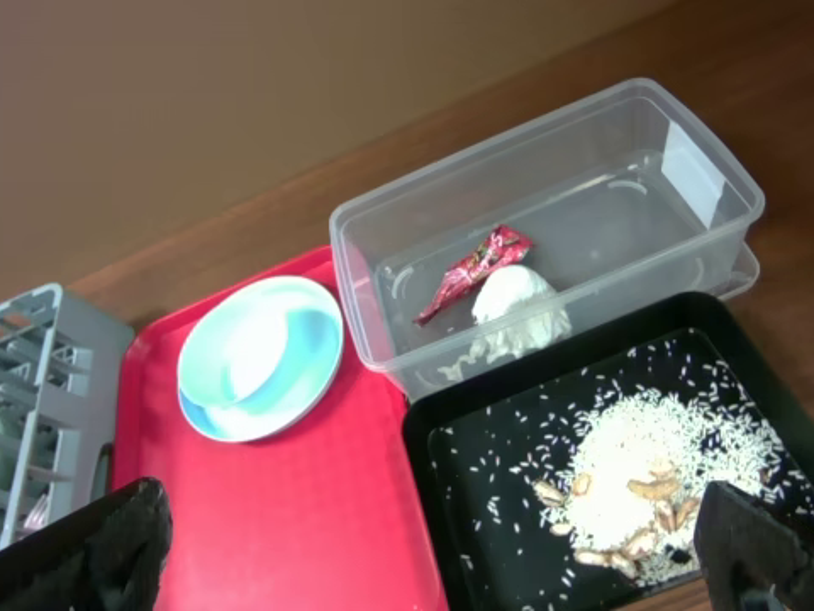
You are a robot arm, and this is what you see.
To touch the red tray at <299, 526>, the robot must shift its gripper 11.4 centimetres left, 29.0 centimetres down and 26.8 centimetres forward.
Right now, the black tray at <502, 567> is 34.5 centimetres from the gripper tips.
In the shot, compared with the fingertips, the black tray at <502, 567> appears lower.
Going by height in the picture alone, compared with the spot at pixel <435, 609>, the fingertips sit higher.
